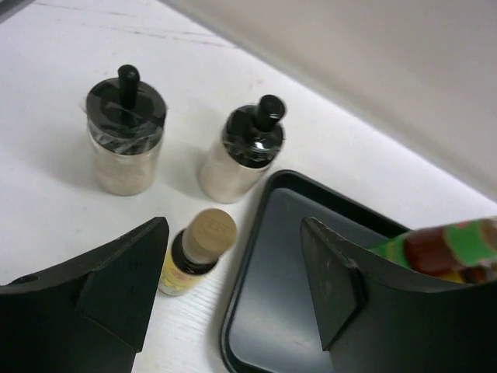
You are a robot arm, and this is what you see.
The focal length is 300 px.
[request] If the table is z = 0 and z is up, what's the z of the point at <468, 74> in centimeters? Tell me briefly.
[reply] It's 13.9 cm up.
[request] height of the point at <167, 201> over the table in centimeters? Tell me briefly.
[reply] Its height is 0.0 cm.
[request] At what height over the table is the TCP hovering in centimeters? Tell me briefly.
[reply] The tips are 18.2 cm up.
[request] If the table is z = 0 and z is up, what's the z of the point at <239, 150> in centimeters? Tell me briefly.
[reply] It's 10.0 cm up.
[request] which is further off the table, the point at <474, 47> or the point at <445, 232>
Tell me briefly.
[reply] The point at <474, 47> is higher.
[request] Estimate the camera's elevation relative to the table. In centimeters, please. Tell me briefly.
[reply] It's 31.7 cm up.
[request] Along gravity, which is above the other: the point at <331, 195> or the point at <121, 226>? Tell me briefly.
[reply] The point at <331, 195> is higher.
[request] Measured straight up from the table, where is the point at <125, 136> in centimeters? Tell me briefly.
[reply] It's 10.5 cm up.
